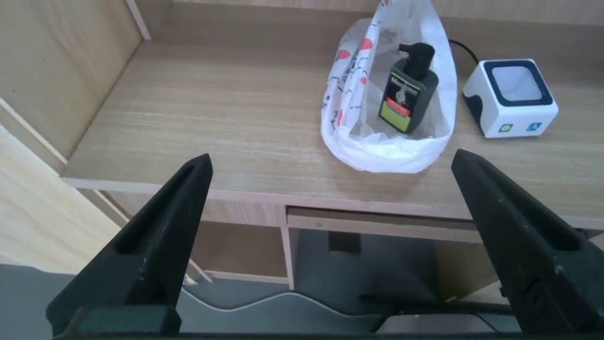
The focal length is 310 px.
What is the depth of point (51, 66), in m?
0.401
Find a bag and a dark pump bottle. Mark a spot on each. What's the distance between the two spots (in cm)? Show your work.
Bag: at (365, 143), depth ≈ 38.1 cm
Dark pump bottle: at (411, 83), depth ≈ 40.7 cm
Difference in the image plane ≈ 10.4 cm
Depth difference = 40.7 - 38.1 = 2.6 cm
Total distance = √(difference in the image plane² + depth difference²) = √(10.4² + 2.6²) = 10.7 cm
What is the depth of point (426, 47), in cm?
38.3
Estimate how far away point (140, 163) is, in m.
0.433
